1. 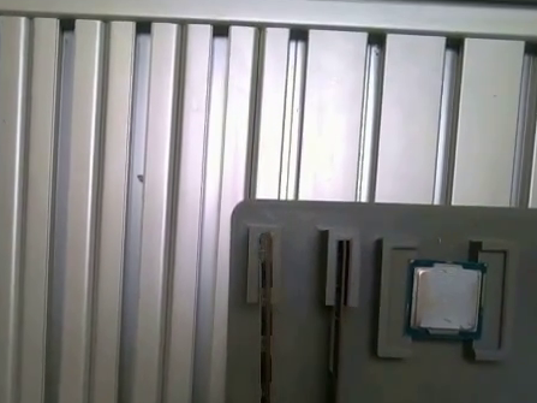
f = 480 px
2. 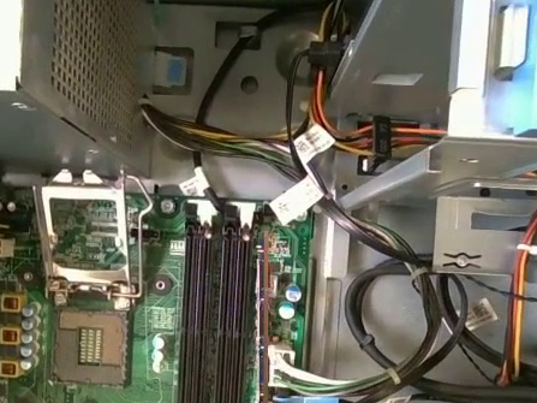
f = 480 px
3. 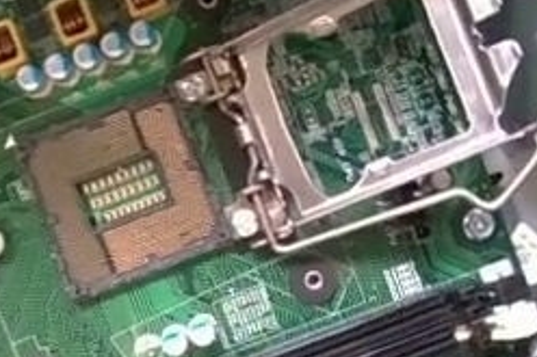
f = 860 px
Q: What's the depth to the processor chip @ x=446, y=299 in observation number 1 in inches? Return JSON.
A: {"estimate_in": 9}
